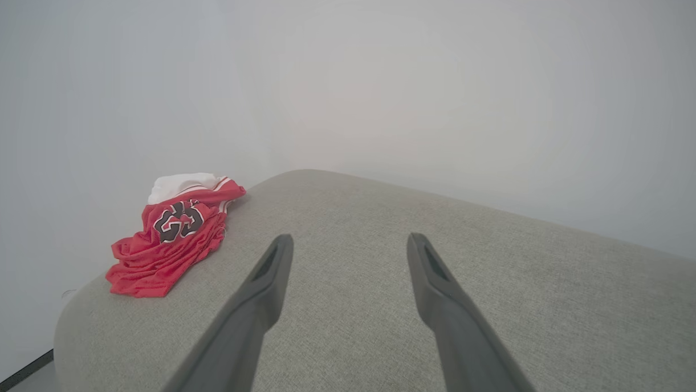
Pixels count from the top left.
Q: Give the depth of the garment @ (167, 239) relative to the camera.
(1) 22.1cm
(2) 37.3cm
(3) 62.7cm
(4) 13.2cm
A: 2
Q: Give the depth of the surface at (100, 370) relative to the camera.
(1) 61.5cm
(2) 13.5cm
(3) 28.8cm
(4) 6.4cm
A: 3
Q: Give the depth of the surface at (279, 93) relative to the camera.
(1) 118.1cm
(2) 175.2cm
(3) 79.7cm
(4) 259.7cm
A: 3
Q: Give the depth of the surface at (284, 382) relative to the camera.
(1) 14.3cm
(2) 5.2cm
(3) 23.7cm
(4) 8.6cm
A: 3
